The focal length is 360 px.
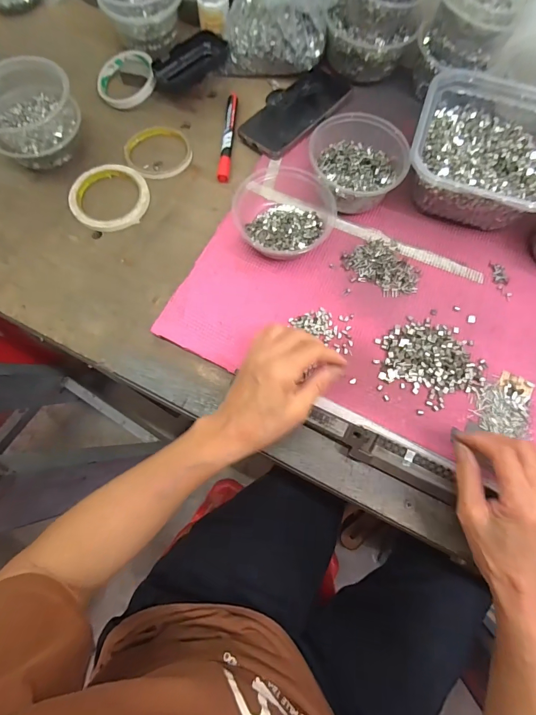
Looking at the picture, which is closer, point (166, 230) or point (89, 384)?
point (166, 230)

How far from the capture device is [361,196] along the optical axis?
414 mm

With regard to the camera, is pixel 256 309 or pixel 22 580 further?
pixel 256 309

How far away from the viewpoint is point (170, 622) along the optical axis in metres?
0.405

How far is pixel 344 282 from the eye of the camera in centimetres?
42.8

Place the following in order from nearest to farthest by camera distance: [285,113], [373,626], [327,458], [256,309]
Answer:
[327,458]
[256,309]
[373,626]
[285,113]

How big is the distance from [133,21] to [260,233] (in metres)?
0.384

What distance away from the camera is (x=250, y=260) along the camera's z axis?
43.5cm

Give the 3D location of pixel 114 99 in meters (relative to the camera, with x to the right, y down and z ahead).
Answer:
(-0.214, -0.361, 0.508)

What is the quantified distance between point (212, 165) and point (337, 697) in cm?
70.0

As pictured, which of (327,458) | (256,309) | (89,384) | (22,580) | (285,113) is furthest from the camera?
(89,384)

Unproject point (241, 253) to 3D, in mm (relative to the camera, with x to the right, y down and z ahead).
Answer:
(-32, -125, 437)

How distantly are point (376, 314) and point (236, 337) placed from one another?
16.2 cm

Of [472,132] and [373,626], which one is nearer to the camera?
[472,132]

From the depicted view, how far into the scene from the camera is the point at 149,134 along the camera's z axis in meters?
0.498

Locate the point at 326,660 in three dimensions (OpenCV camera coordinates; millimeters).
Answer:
(77, 397, 477)

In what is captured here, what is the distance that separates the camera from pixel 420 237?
45.3 centimetres

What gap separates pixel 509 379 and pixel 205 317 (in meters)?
0.339

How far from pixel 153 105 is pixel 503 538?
0.647 metres

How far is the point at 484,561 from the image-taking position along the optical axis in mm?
294

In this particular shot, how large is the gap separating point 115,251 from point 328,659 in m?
0.590

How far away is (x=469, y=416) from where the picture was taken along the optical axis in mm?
382

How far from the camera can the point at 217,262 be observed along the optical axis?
0.432m
